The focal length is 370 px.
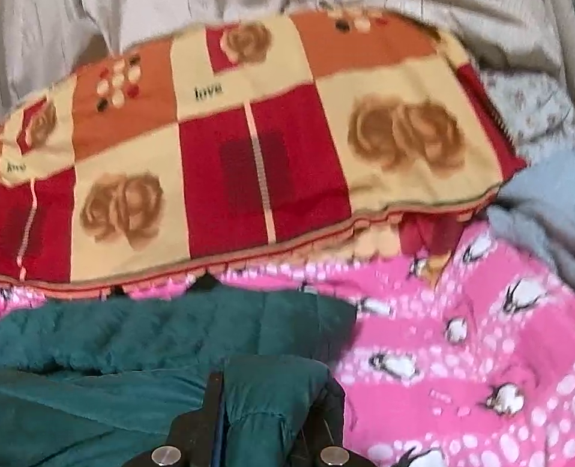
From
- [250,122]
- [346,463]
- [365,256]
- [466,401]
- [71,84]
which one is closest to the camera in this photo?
[346,463]

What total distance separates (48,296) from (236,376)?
0.713 meters

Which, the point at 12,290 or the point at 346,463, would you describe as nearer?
the point at 346,463

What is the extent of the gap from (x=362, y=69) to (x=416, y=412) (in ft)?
1.837

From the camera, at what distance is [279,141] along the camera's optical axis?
62.4 centimetres

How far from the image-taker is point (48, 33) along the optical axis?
0.902 m

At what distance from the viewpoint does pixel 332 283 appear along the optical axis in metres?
0.550

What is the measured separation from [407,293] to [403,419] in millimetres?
258

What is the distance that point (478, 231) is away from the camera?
1.570 ft

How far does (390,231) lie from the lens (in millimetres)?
553

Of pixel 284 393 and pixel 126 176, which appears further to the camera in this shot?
pixel 126 176

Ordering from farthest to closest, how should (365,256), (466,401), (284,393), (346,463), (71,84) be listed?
(71,84) > (365,256) > (466,401) > (284,393) > (346,463)

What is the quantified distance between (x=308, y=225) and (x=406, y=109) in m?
0.260

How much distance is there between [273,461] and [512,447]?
0.257 m

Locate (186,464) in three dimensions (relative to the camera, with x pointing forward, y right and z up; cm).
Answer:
(6.8, -2.1, -5.1)

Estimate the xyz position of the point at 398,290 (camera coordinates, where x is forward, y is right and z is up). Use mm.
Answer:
(518, 162, -78)

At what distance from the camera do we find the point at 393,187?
1.848 feet

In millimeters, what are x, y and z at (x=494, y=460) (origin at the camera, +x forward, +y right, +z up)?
(210, 164, -160)

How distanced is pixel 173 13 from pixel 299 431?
0.977 meters

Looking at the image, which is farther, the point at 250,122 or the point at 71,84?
the point at 71,84

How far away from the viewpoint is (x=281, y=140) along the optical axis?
0.624 meters

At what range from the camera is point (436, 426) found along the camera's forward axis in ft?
0.820

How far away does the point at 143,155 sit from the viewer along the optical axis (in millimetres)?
670
